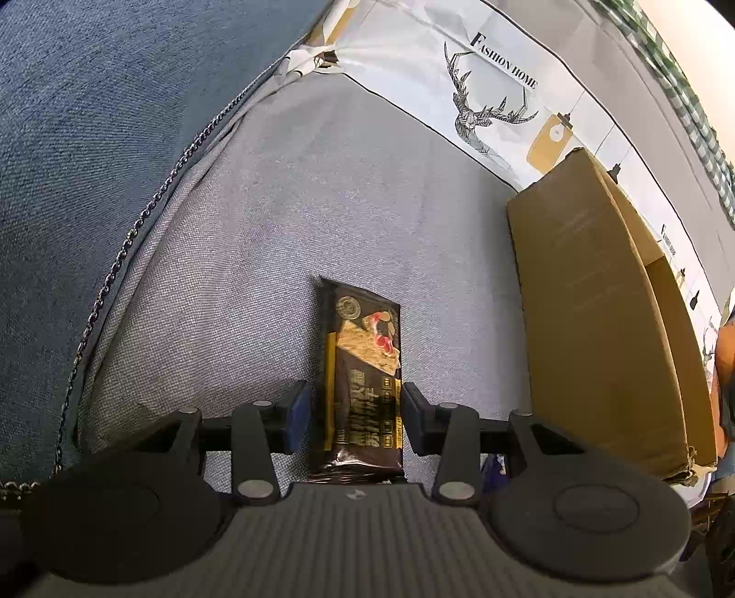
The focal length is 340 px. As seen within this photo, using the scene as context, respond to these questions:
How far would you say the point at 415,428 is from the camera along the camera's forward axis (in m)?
0.109

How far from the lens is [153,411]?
0.119 m

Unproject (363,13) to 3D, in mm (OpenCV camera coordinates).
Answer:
(9, -431, 363)

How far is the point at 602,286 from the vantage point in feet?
0.754

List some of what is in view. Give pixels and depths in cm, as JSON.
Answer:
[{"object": "black cracker pack", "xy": [363, 368], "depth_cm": 15.4}]

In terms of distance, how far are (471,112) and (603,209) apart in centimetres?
31.0

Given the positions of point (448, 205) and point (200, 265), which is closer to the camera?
point (200, 265)

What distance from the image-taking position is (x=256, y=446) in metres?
0.076

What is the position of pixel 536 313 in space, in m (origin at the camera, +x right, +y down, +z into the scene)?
(0.170, 0.006, 0.294)

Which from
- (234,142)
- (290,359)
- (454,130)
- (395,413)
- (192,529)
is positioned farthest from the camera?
(454,130)

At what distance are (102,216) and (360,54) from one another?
464 millimetres

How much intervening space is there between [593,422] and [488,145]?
432mm

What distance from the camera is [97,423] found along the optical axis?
10.1 cm

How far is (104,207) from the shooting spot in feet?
0.283

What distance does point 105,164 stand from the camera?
0.247 ft

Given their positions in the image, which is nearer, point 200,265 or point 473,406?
point 200,265

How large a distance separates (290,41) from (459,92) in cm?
31.1

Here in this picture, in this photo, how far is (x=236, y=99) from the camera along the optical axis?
0.648 feet
